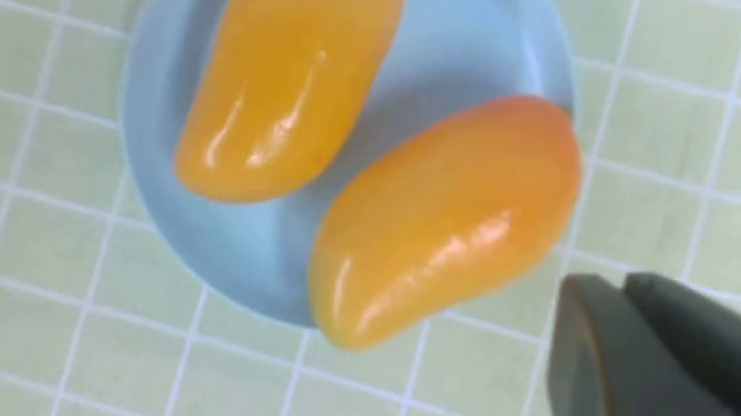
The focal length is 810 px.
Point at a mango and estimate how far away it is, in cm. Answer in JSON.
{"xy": [456, 212], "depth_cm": 29.7}
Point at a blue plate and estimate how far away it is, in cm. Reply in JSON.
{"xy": [480, 36], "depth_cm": 35.7}
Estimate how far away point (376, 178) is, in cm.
31.2
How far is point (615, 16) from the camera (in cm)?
35.8
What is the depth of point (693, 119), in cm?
35.5
